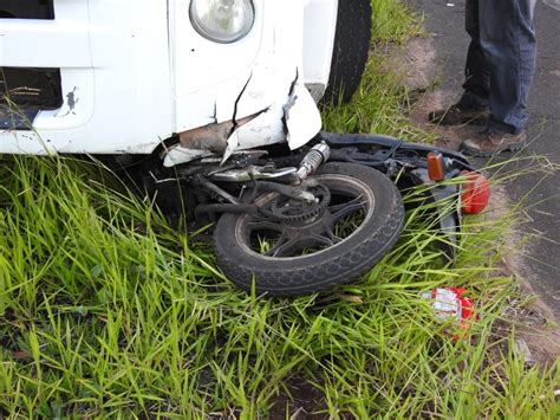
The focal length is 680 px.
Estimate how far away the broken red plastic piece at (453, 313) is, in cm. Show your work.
Edges: (431, 289), (464, 334)
Physical size ≈ 17.1 cm
Size in pixels = sqrt((464 - 431)^2 + (334 - 289)^2) = 56 px
Distance = focal length * physical size / size in pixels = 680 * 17.1 / 56 = 207.6 cm
